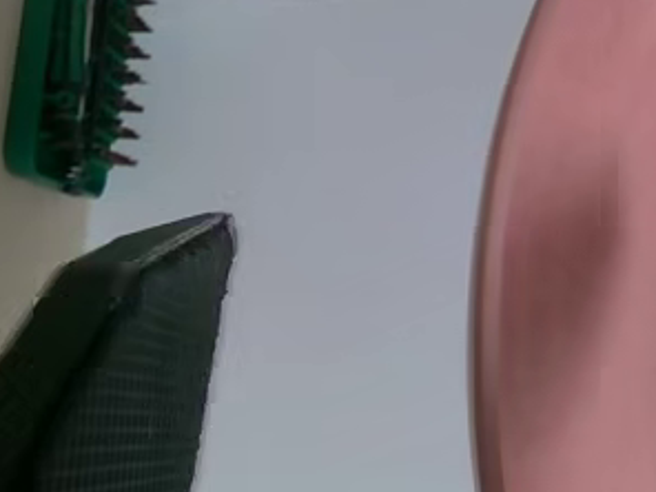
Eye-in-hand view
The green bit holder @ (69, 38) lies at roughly 44.0 cm from the camera.
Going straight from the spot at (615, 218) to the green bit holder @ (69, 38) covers 37.3 cm.
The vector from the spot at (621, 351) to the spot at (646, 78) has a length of 3.9 cm.
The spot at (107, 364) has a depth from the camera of 7.2 cm.
